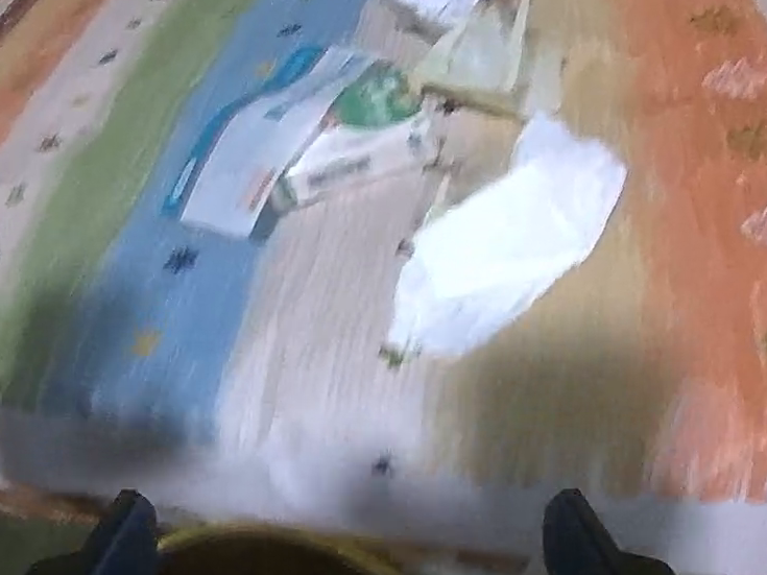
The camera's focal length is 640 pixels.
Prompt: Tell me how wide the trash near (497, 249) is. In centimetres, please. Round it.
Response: about 6 cm

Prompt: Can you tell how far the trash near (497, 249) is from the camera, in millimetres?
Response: about 283 mm

